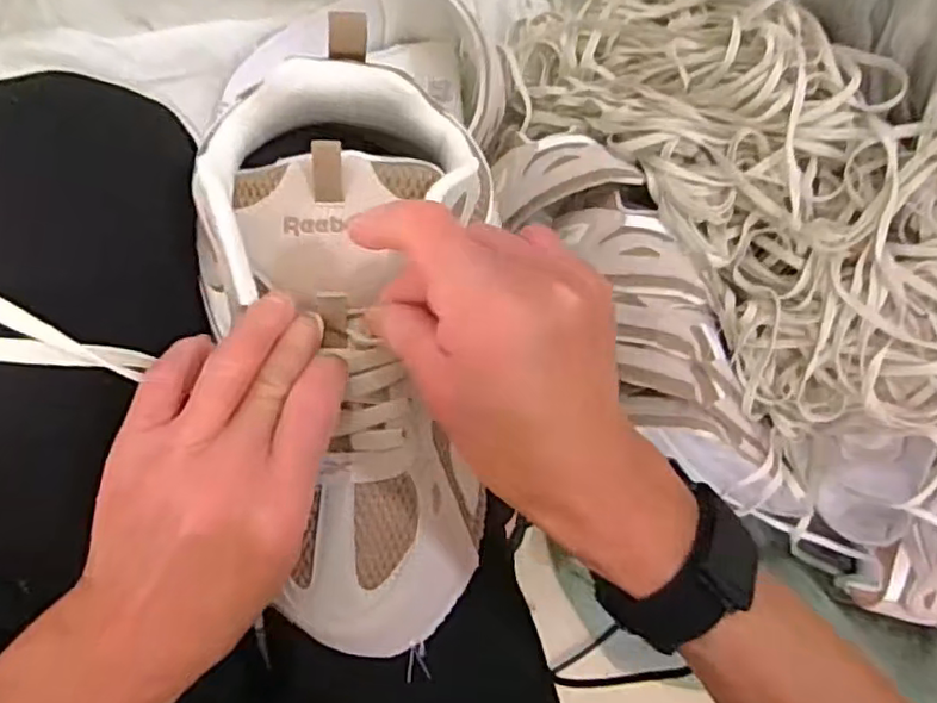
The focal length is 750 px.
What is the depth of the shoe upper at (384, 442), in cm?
31.7
